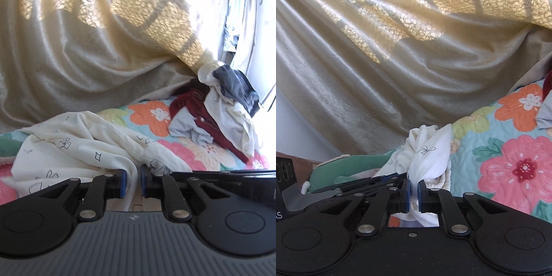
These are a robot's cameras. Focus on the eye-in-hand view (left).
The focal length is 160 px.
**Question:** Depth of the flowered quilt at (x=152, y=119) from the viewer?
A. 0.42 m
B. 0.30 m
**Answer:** A

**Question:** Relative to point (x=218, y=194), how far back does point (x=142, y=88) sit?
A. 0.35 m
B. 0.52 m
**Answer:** B

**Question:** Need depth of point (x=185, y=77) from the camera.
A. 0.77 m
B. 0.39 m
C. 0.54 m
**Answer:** C

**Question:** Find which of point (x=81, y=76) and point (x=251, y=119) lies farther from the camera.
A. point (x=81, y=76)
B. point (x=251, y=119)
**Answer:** A

